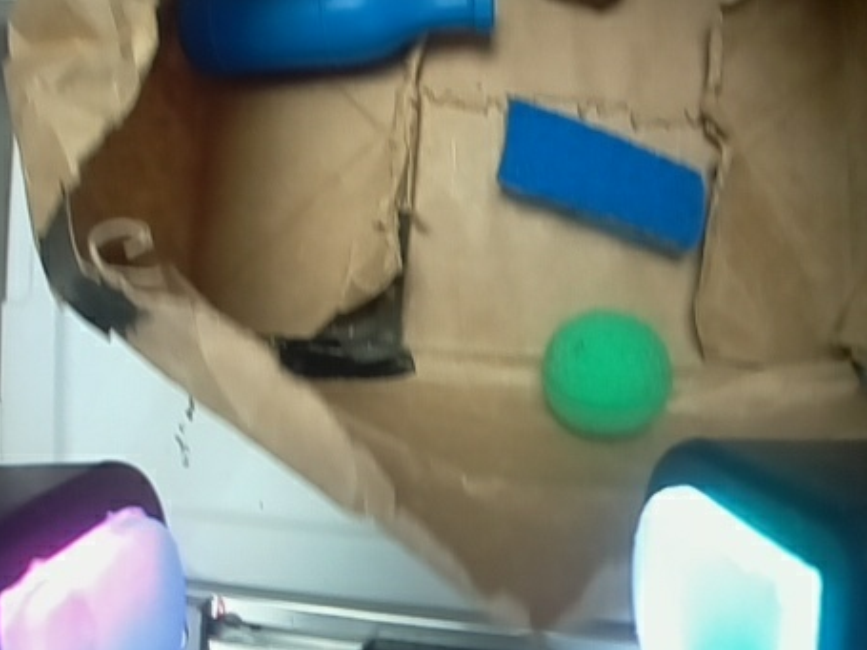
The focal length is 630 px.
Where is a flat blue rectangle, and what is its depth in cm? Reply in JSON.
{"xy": [603, 176], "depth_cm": 20.6}
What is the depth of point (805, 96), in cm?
21.6
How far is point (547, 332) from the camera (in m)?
0.227
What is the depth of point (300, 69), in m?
0.242
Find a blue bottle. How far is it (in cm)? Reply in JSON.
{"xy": [309, 21], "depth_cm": 21.5}
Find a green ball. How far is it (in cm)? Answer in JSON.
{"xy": [606, 372], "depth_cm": 19.1}
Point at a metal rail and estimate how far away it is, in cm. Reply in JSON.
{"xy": [376, 631], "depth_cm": 23.7}
